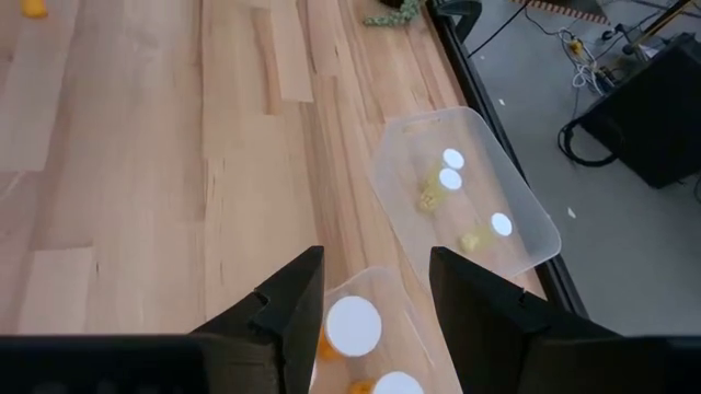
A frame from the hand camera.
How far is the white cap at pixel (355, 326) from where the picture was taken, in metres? 0.276
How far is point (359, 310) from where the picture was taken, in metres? 0.283
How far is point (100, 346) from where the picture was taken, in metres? 0.034
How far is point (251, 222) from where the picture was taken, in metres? 0.363
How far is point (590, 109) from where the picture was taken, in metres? 2.078
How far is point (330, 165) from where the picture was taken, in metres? 0.426
